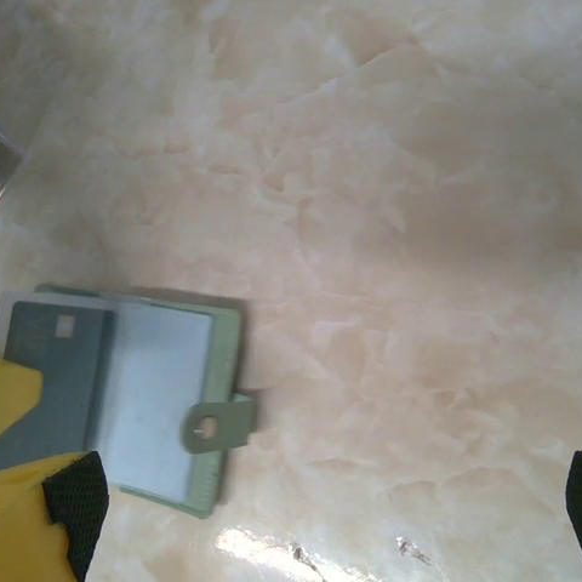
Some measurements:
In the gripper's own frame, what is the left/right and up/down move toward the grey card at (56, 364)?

Move the gripper 15.6 centimeters left and 7.7 centimeters down.

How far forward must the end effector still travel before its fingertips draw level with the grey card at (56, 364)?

About 15.4 centimeters along the axis.

